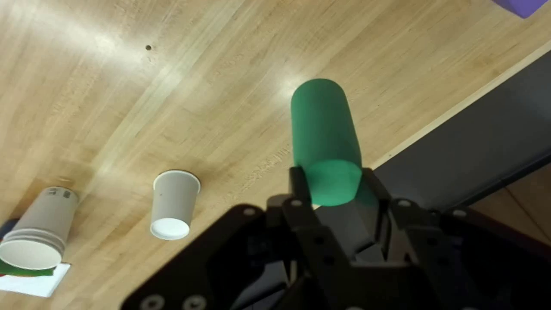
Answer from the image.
How far off is the green cylinder block from whoever took this picture (cm)?
17.3
What is the length of the upside-down white cup at its widest or tallest, whichever is longer (cm)?
11.2
Give me the width of the upside-down white cup, please. (Unit: cm)
6.5
what depth is the upside-down white cup at
(Unit: cm)
48.4
